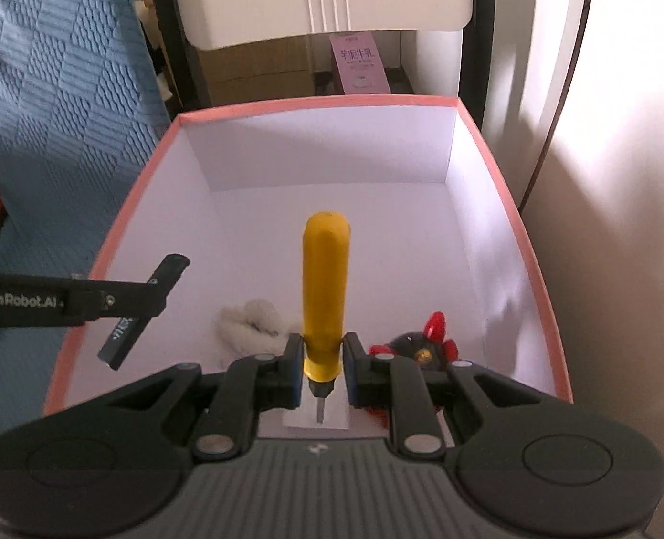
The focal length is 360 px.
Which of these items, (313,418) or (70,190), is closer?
(313,418)

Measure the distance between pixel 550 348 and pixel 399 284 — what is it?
169 millimetres

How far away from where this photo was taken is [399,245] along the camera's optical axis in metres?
0.34

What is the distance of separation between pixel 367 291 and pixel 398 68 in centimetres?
109.2

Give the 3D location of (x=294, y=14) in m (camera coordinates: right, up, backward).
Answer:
(-0.031, 0.223, -0.249)

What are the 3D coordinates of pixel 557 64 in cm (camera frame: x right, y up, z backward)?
(23.8, 21.1, -26.6)

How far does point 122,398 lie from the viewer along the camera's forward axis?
6.6 centimetres

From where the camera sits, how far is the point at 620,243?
245 millimetres

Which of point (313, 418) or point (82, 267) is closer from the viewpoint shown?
point (313, 418)

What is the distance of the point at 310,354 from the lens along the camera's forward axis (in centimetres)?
12.3

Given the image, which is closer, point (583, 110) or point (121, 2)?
point (121, 2)

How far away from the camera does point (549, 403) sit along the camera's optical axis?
63 millimetres

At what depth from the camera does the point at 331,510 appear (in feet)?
0.14

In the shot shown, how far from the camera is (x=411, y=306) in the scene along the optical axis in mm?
307

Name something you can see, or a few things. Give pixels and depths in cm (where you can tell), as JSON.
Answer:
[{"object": "yellow screwdriver", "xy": [326, 292], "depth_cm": 10.7}, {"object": "pink box", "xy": [529, 268]}]

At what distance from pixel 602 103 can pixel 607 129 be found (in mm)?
26

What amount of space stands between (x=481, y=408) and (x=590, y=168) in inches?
13.08

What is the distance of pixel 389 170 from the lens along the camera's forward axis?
35.7 cm
